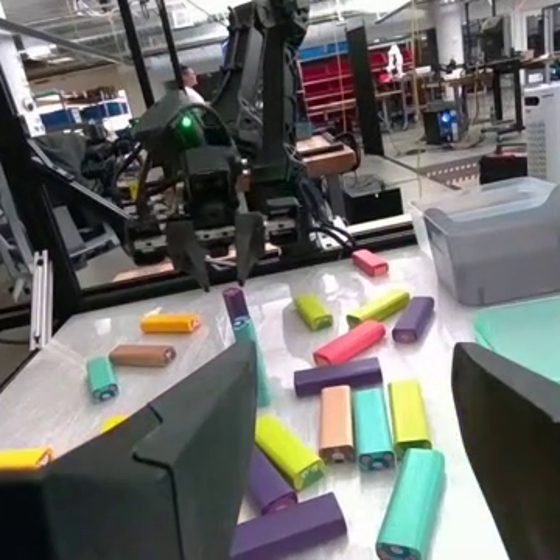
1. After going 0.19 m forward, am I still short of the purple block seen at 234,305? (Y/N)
Y
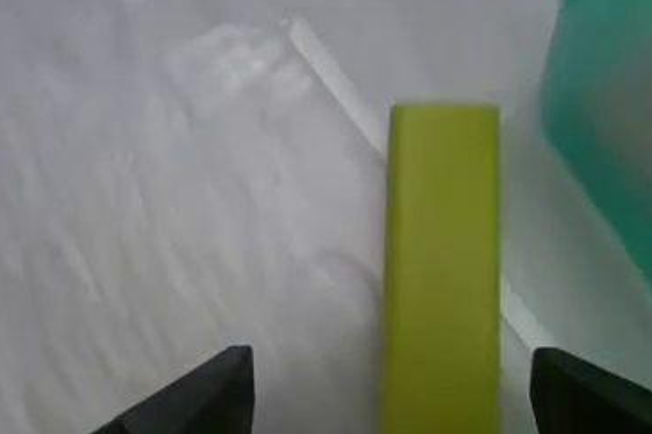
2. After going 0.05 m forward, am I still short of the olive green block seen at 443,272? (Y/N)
N
